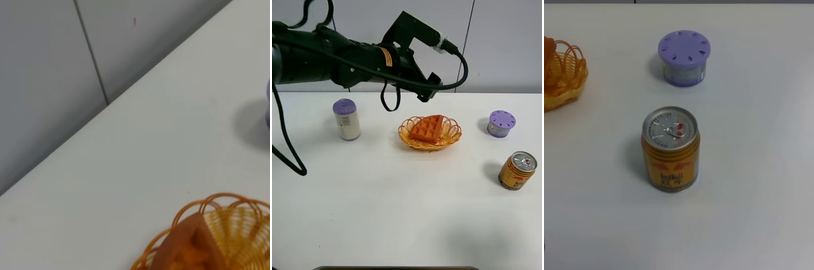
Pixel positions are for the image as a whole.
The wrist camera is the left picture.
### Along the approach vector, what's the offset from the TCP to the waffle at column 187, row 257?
13.7 cm

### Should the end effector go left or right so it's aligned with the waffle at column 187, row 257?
right

